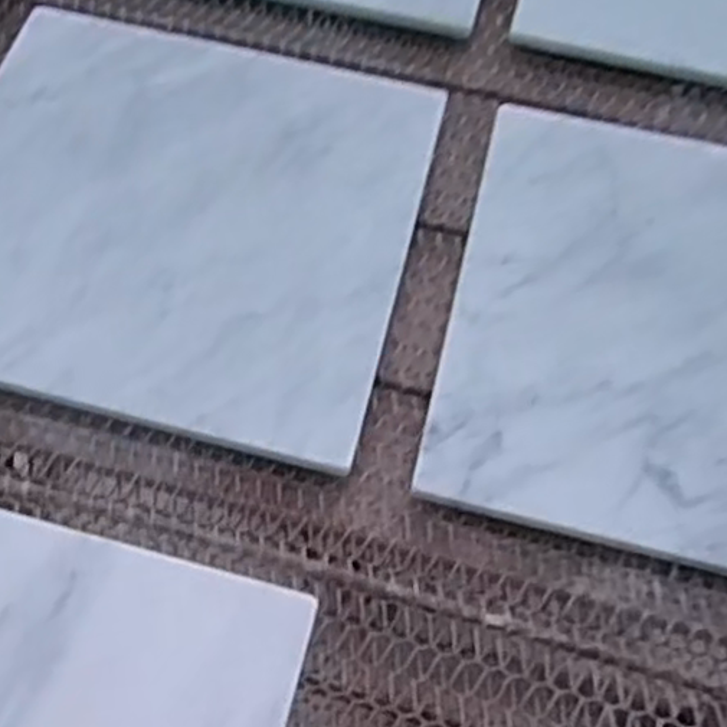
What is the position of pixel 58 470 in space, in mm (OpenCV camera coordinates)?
(-171, 60, 532)

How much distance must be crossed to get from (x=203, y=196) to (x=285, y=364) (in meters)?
0.134

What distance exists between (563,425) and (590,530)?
0.061 m

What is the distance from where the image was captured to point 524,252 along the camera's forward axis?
2.060 feet

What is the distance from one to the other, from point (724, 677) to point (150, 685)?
0.287 metres

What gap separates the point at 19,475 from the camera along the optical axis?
0.526m

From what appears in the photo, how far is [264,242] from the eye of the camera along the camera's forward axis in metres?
0.604

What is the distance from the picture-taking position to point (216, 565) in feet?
1.655

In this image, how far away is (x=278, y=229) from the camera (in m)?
0.610

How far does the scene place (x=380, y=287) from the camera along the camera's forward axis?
602 millimetres

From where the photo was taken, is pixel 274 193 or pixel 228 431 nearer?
pixel 228 431

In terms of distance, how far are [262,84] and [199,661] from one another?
0.401 metres

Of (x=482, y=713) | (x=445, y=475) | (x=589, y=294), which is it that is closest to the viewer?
(x=482, y=713)

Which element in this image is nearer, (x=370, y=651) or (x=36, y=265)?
(x=370, y=651)

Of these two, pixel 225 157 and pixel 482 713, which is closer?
pixel 482 713

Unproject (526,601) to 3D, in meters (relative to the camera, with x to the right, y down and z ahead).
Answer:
(0.085, 0.125, 0.520)

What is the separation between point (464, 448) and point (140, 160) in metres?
0.281

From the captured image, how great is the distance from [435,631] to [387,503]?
76 millimetres

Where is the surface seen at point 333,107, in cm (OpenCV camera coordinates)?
(-2.2, -17.1, 67.8)

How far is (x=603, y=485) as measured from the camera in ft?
1.774

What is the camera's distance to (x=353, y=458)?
0.542m

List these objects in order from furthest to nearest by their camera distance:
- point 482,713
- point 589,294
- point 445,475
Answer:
point 589,294 → point 445,475 → point 482,713

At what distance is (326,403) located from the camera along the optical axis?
55.4 cm
